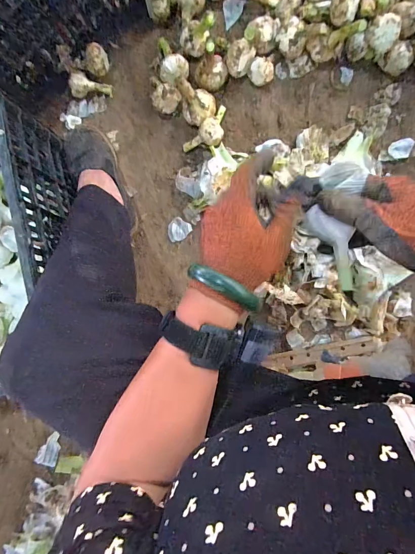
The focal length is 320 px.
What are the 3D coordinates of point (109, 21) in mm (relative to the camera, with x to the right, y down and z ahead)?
(-185, -481, 610)

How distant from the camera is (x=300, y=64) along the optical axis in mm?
578

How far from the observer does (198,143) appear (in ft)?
1.99

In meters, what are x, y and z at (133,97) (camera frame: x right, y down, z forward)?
(-0.147, -0.355, 0.643)

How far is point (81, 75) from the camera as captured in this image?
62.4 centimetres

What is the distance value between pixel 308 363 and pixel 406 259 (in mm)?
368

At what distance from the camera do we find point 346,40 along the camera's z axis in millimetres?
551

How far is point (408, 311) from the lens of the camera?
55.7 centimetres

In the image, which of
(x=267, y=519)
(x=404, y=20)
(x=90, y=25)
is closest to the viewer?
(x=267, y=519)

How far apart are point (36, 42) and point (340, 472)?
2.474 feet

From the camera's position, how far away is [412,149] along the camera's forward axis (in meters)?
0.55

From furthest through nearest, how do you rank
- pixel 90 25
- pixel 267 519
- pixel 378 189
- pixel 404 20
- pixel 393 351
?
pixel 90 25 > pixel 404 20 > pixel 393 351 > pixel 378 189 > pixel 267 519

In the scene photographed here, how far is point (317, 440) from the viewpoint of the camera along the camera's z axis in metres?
0.18

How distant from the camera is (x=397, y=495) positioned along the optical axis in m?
0.15

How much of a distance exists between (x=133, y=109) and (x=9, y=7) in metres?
0.23

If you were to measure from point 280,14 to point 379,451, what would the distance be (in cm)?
65.6

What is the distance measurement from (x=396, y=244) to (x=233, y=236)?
122 millimetres

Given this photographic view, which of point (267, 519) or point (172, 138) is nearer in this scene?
point (267, 519)

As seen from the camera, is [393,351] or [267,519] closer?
[267,519]

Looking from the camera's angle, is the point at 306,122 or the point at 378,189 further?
the point at 306,122

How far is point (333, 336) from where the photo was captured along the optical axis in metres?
0.58

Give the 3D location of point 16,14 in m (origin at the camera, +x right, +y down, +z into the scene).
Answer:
(-0.304, -0.418, 0.517)

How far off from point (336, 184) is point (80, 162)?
0.51 meters
